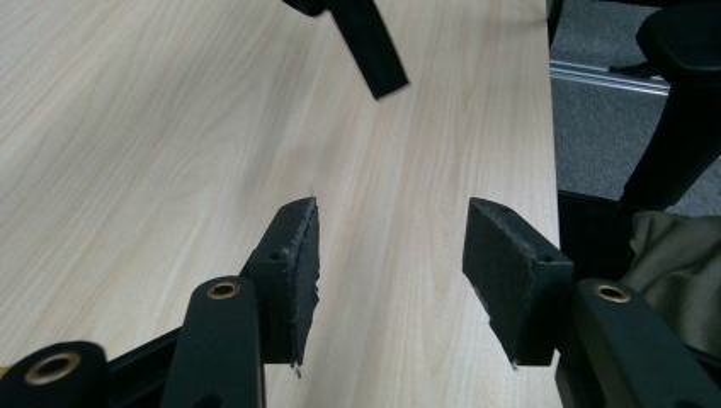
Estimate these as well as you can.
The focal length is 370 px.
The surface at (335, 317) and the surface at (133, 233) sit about 14.3cm from each other.
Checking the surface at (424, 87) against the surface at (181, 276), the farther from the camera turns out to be the surface at (424, 87).
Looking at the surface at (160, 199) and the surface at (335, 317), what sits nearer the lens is the surface at (335, 317).
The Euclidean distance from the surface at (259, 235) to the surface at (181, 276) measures 5.2cm.
